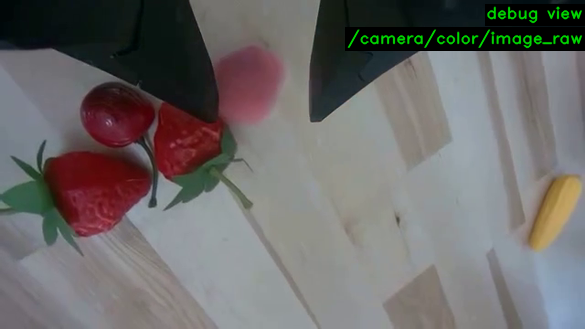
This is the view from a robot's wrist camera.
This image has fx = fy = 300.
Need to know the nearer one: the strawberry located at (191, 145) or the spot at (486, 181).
The strawberry located at (191, 145)
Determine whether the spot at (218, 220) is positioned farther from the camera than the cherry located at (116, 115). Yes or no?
Yes
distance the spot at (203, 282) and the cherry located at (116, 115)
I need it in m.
0.092 meters
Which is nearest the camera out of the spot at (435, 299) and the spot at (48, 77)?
The spot at (48, 77)
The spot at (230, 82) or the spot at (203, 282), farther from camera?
The spot at (203, 282)
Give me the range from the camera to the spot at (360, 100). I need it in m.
0.159 meters
